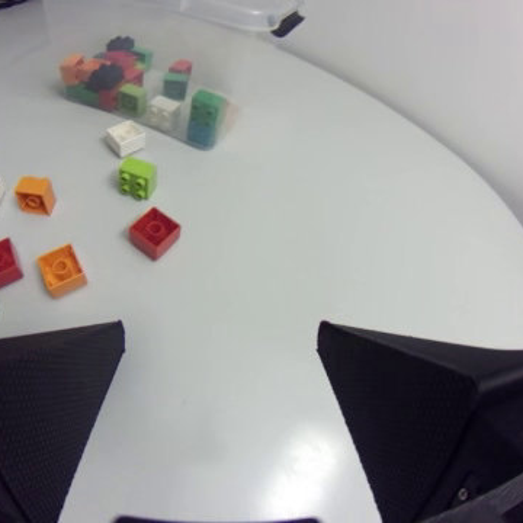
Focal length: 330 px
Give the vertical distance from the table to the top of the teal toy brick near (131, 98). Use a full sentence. The top of the teal toy brick near (131, 98) is 5.2 cm above the table.
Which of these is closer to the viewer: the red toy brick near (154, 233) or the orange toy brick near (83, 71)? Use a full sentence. Of the red toy brick near (154, 233) and the orange toy brick near (83, 71), the camera is closer to the red toy brick.
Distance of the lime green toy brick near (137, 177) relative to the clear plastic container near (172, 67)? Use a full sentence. The clear plastic container near (172, 67) and the lime green toy brick near (137, 177) sit about 11.4 cm from each other.
